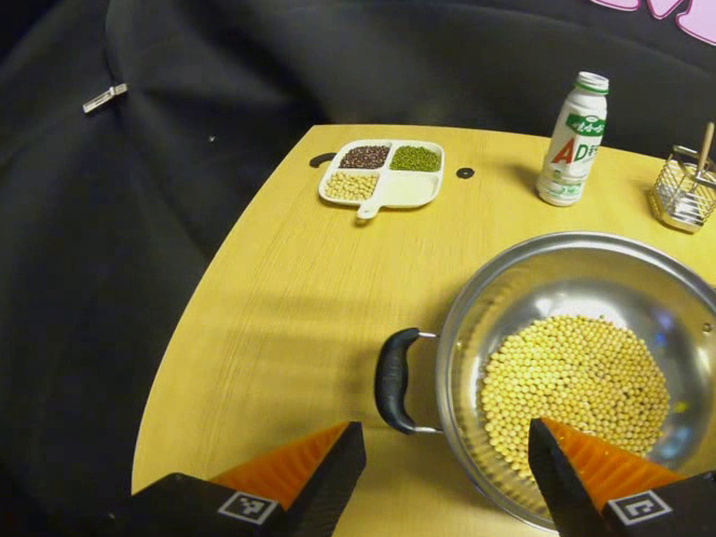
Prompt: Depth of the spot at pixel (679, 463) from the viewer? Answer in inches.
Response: 5.7 in

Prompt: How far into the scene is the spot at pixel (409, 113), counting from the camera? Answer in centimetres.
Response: 58.8 cm

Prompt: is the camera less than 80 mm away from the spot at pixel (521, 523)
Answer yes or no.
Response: No

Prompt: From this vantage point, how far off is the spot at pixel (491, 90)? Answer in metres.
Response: 0.517 m

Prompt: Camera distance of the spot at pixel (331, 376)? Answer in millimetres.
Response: 290 mm

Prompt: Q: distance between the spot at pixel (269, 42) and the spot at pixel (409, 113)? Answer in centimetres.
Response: 31.5 cm

